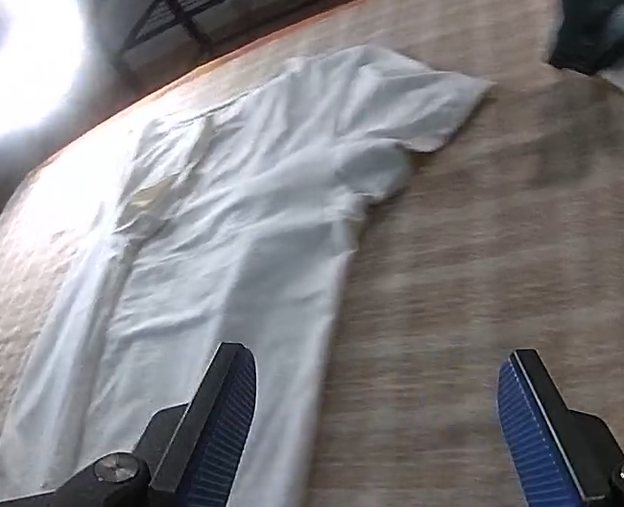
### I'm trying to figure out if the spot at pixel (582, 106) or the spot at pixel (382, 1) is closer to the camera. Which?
The spot at pixel (582, 106)

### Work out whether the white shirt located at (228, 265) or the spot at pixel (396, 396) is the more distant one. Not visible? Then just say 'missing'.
The white shirt located at (228, 265)

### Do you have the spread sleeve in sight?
Yep

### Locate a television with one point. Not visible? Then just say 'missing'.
missing

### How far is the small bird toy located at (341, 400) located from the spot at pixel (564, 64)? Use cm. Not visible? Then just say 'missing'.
missing

